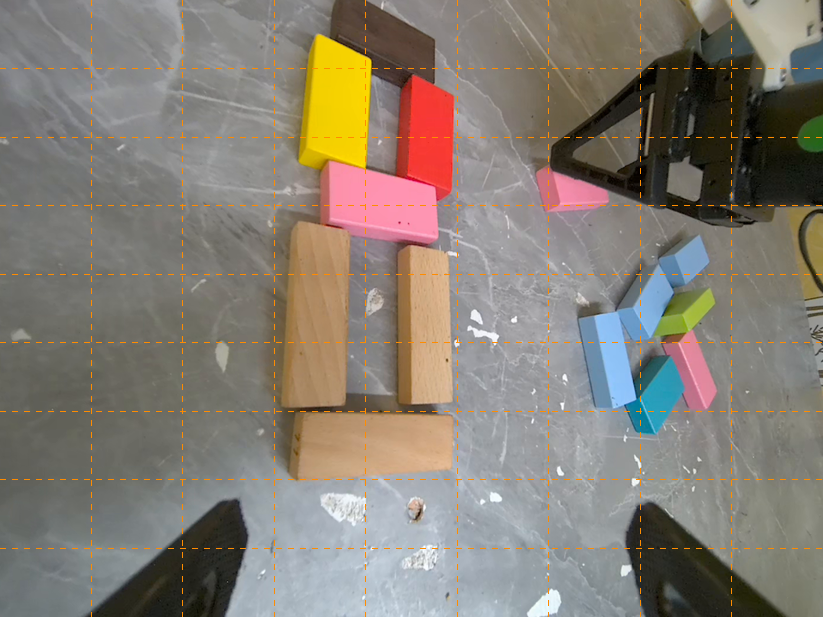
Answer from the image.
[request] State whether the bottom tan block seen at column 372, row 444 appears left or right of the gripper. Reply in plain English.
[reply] left
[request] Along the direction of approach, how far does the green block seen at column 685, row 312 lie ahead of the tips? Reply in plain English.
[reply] Something like 8.3 inches.
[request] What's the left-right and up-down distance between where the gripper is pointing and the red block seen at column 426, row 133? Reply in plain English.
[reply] Roughly 0.1 inches left and 2.6 inches up.
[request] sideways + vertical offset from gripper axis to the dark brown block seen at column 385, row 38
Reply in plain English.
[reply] Translate 1.0 inches left and 4.3 inches up.
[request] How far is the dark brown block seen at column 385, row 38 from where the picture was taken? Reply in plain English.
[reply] Estimated at 8.6 inches.
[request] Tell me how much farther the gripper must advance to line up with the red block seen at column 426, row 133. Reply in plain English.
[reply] About 6.8 inches along the axis.
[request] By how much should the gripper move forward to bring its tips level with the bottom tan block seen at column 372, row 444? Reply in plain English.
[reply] 2.6 inches more.
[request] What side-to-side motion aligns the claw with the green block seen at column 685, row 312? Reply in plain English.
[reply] Something like 7.9 inches right.
